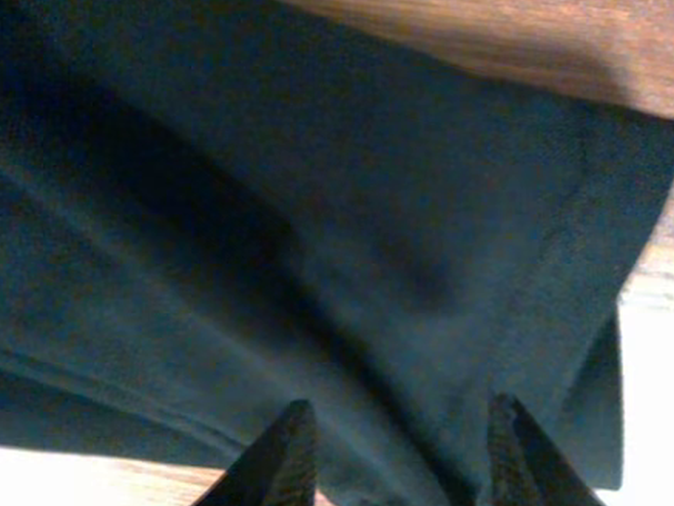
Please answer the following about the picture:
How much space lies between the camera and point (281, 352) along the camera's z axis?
0.139 meters

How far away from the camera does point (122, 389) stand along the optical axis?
15.4 centimetres

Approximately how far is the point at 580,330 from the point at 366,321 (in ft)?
0.184

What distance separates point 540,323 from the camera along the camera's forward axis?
124 mm

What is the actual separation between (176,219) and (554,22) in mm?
113

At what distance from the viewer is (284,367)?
5.49 inches

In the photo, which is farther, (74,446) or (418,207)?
(74,446)

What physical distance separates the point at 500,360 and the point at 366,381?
0.122ft

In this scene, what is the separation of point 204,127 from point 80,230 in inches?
1.76

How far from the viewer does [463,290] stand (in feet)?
0.423

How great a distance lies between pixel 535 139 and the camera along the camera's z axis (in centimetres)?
11.5

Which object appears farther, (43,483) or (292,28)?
(43,483)

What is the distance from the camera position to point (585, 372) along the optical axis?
0.409ft

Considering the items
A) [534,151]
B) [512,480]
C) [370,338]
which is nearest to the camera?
[512,480]

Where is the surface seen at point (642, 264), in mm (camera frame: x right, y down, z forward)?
(85, 3, 131)

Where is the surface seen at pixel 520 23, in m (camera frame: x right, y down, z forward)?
(0.048, -0.059, 0.124)

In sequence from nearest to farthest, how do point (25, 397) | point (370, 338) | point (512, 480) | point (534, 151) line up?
point (512, 480) → point (534, 151) → point (370, 338) → point (25, 397)

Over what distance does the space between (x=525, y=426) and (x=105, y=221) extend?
11.8cm

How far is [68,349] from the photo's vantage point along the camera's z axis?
0.503 feet

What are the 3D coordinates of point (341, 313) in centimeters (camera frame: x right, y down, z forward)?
(0.2, 1.7, 14.0)

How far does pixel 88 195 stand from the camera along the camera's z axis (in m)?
0.141

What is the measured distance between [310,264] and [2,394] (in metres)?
0.105
